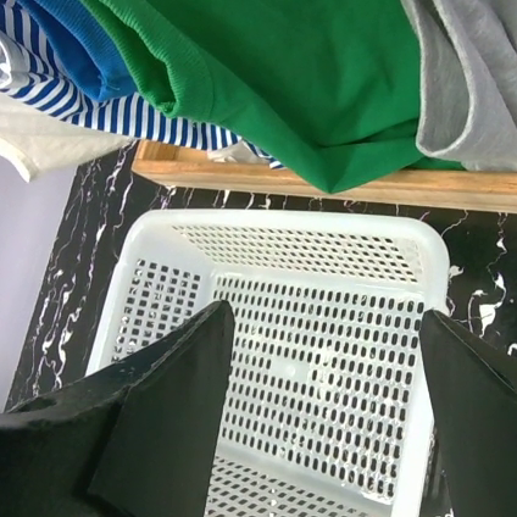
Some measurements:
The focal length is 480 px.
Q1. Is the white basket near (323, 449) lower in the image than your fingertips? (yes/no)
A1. Yes

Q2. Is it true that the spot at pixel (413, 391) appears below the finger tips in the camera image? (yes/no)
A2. Yes

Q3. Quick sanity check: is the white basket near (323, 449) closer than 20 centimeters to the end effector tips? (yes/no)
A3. No

